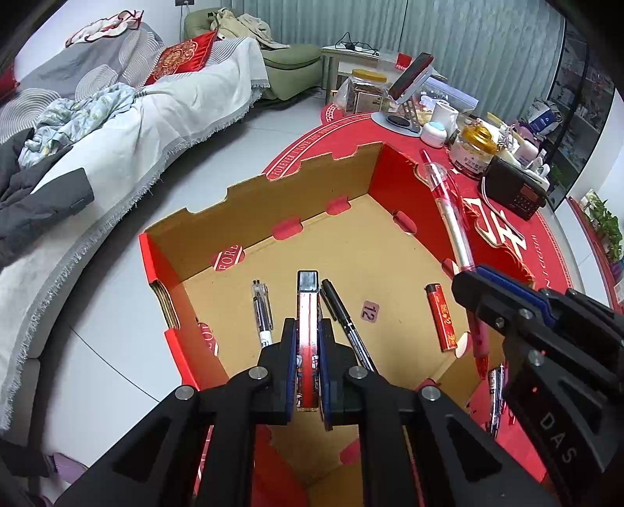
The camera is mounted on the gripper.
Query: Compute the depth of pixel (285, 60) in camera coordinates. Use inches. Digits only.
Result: 46.5
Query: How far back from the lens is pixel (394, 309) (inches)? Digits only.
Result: 9.2
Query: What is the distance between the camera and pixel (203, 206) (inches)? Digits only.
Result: 35.9
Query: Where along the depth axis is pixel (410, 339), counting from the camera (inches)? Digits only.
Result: 8.5
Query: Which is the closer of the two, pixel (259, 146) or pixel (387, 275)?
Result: pixel (387, 275)
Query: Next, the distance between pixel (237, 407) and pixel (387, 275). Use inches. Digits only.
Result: 9.0
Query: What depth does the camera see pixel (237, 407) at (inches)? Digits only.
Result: 2.4
